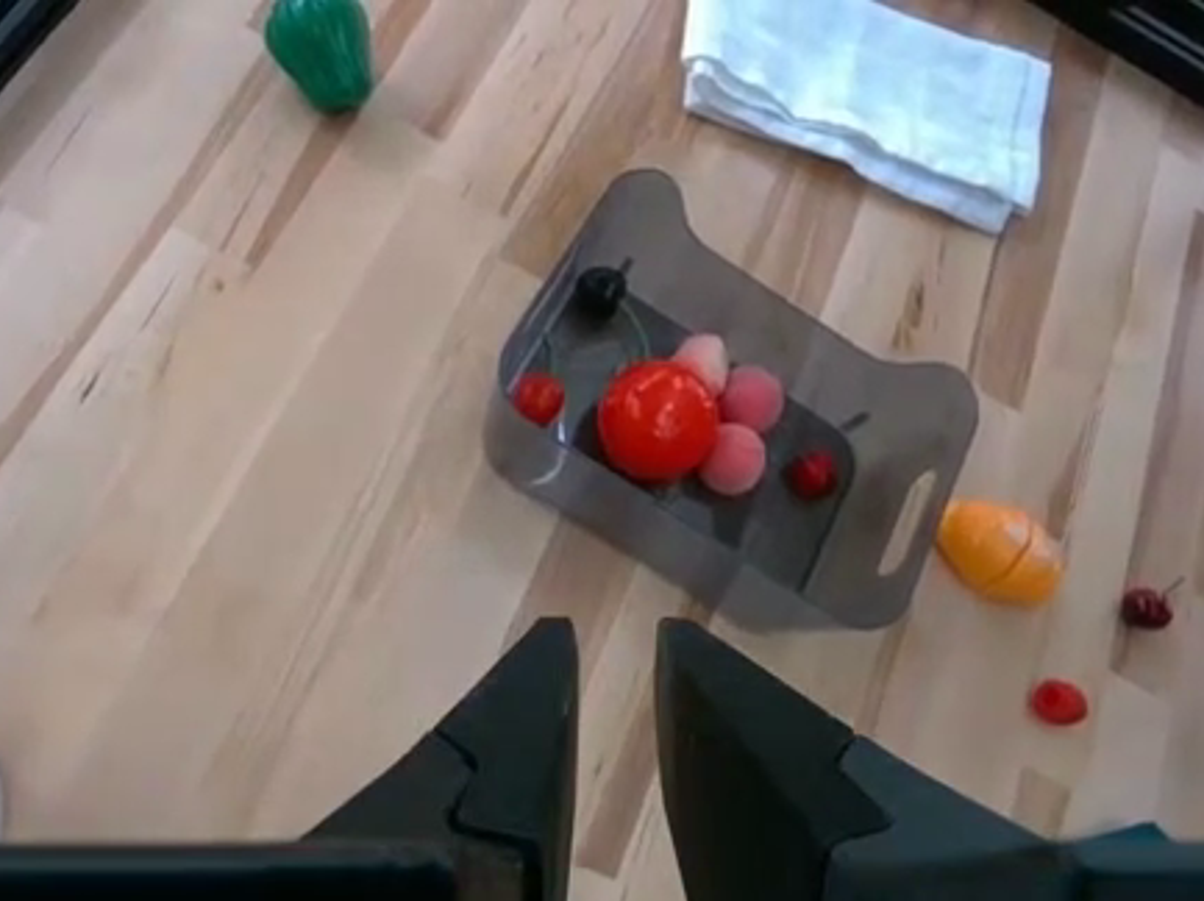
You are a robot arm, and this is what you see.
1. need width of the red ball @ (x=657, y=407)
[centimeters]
around 5.3 centimeters
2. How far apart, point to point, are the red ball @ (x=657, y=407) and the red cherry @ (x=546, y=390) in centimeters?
around 5.5 centimeters
